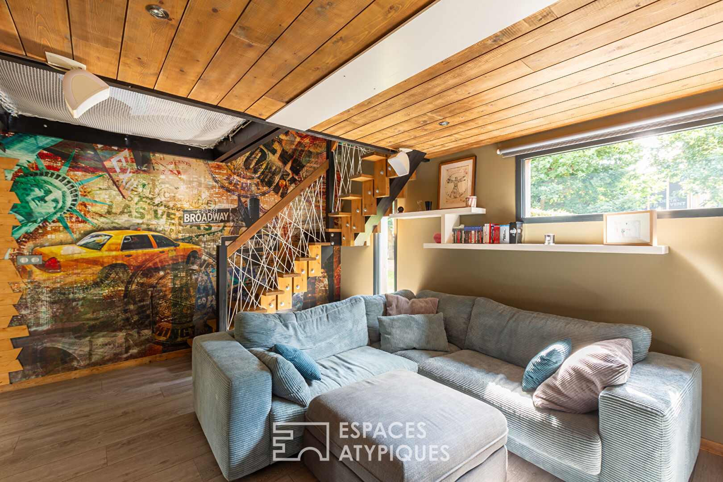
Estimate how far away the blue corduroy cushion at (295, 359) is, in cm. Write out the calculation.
Endpoints: (276, 343), (320, 379)
True span ≈ 39.4 cm
Span in pixels = √((320 - 276)² + (379 - 343)²) = 57 px
Focal length ≈ 330 px
Distance = focal length × true span / span in pixels = 330 × 39.4 / 57 = 228.1 cm
